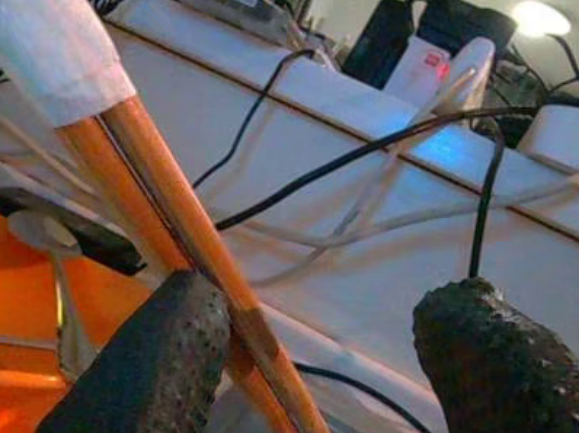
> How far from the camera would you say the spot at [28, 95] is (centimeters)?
9.0 cm
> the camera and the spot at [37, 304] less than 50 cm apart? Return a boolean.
true
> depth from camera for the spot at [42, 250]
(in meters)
0.307 m
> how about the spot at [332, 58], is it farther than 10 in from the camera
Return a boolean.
true
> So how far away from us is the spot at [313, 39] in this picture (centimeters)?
51.6 cm
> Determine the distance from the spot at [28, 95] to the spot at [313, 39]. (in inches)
17.8 in
